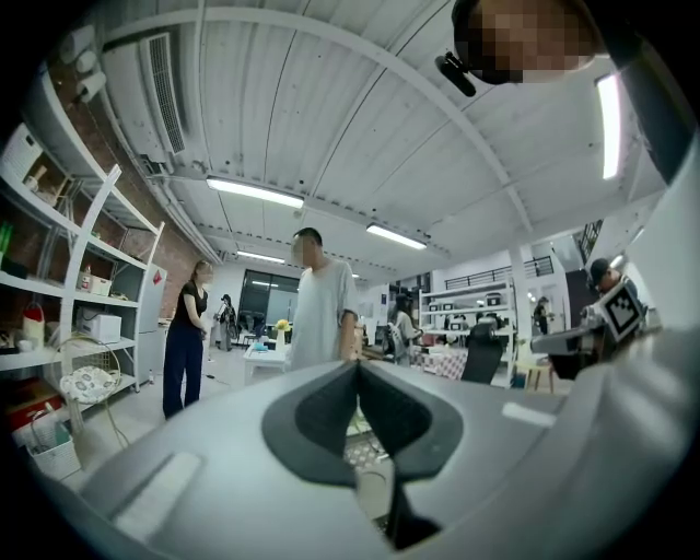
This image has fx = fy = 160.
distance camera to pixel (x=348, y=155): 1.58 metres.
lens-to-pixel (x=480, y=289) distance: 2.72 metres.
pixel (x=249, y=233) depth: 3.34 metres.
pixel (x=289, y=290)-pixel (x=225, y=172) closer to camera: Pixel (x=225, y=172).
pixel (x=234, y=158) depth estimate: 1.47 metres.
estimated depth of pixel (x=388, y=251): 3.93 metres.
